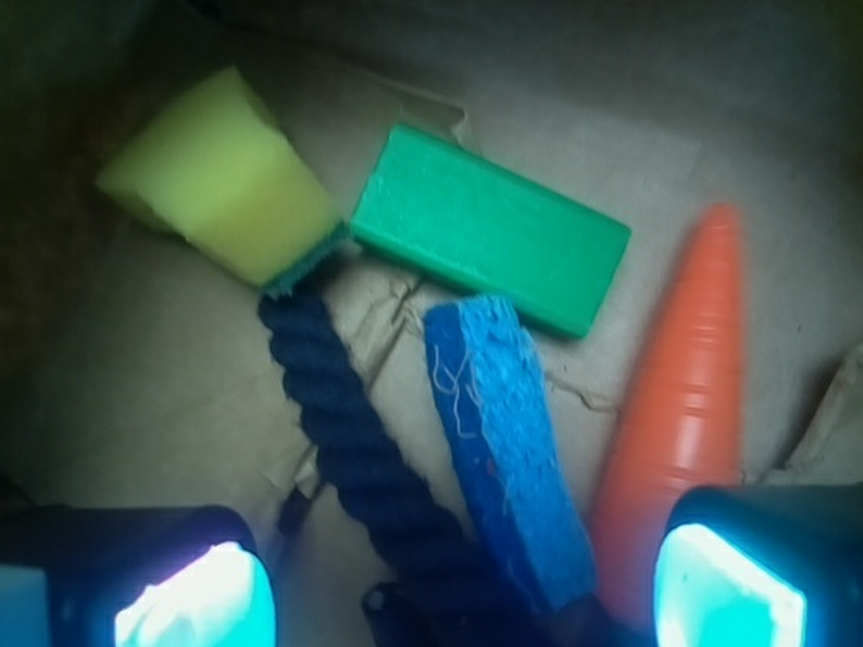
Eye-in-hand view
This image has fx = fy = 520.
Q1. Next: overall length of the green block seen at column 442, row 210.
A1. 6 cm

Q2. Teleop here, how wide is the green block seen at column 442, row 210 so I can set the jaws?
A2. 3 cm

